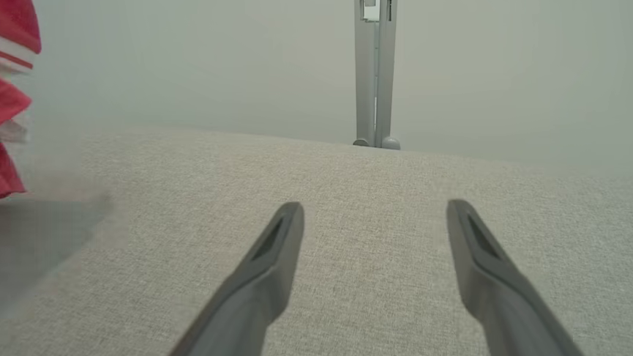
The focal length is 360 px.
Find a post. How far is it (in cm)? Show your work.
Position in the image: (366, 32)
Opposite edges: (355, 35), (395, 35)
Size in pixels = 395 - 355 = 40 px
Actual size ~ 7.4 cm
Distance = focal length * actual size / size in pixels = 360 * 7.4 / 40 = 66.6 cm
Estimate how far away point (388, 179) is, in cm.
36.8
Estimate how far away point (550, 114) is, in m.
0.672
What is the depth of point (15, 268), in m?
0.254
